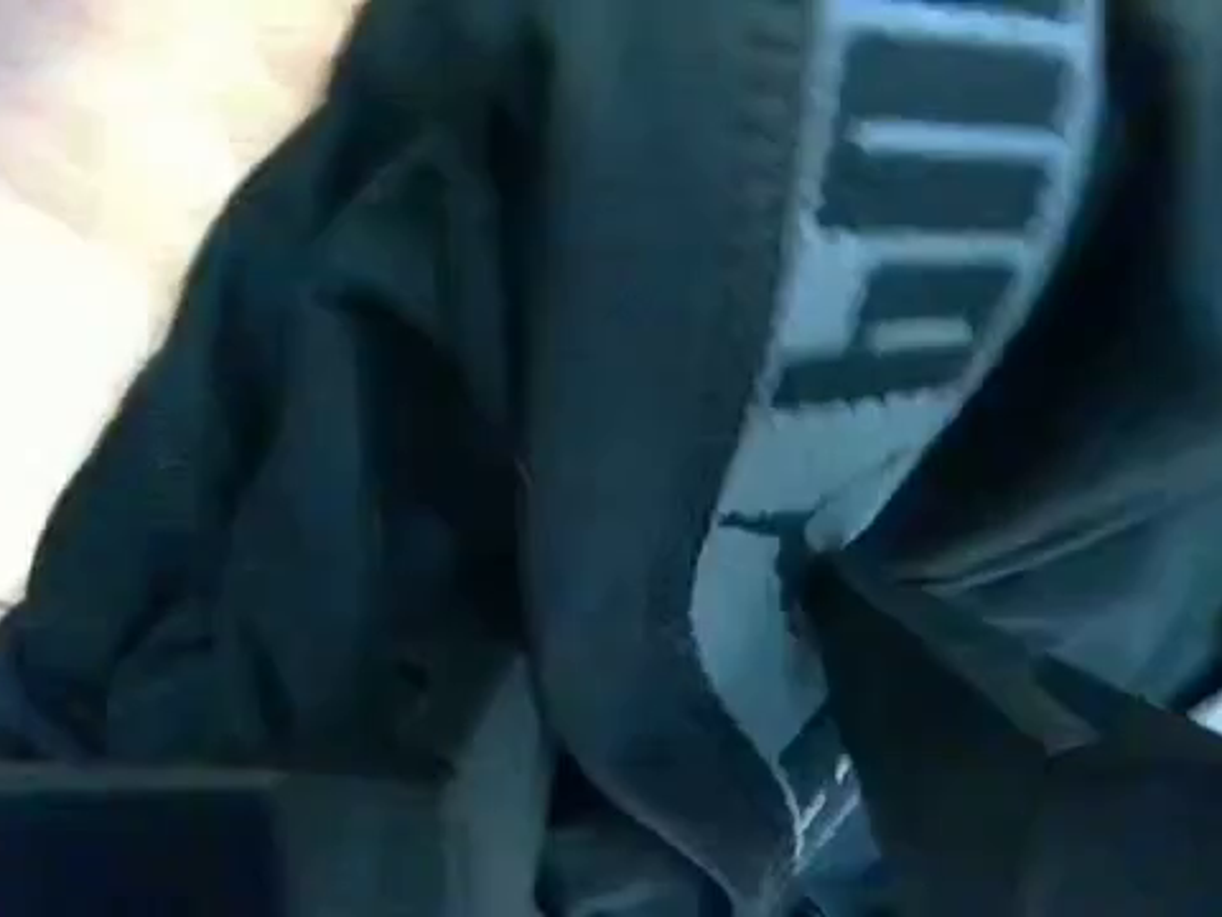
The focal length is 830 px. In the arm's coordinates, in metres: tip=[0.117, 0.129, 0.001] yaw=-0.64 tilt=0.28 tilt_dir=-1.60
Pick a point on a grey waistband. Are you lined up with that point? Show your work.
Grey waistband: at (752, 599)
Where the gripper would land: (710, 600)
Error right in the picture ~ 0.001 m
Error up in the picture ~ 0.012 m
Picture right, in the arm's axes = (cos(yaw), sin(yaw)) = (cos(-0.64), sin(-0.64)) = (0.802, -0.597)
Picture up, in the arm's axes = (-sin(yaw), cos(yaw)) = (0.597, 0.802)
Move = error right * picture right + error up * picture up = 0.001 * (0.802, -0.597) + 0.012 * (0.597, 0.802) = (0.008, 0.009) m
New position = tip + move = (0.117, 0.129) + (0.008, 0.009) = (0.125, 0.138) m
Length of the move = sqrt(0.008**2 + 0.009**2) = 0.012 m
Lined up (within 0.02 m)? 0.012 < 0.02, so yes
